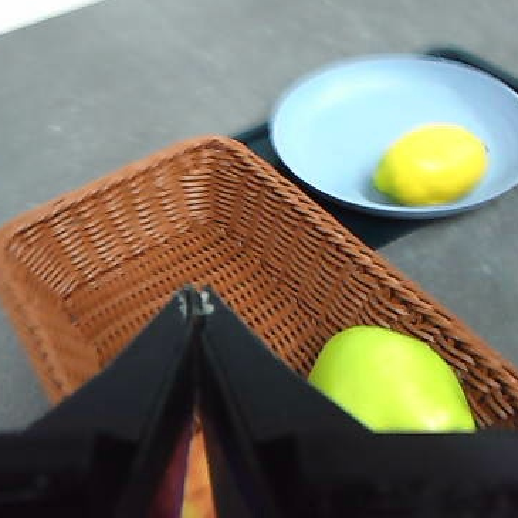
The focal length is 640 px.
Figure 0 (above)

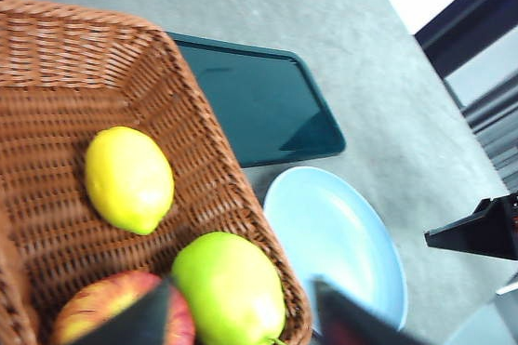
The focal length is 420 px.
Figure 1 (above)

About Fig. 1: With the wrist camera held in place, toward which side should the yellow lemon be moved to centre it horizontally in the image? Right.
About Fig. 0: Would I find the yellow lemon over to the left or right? Right.
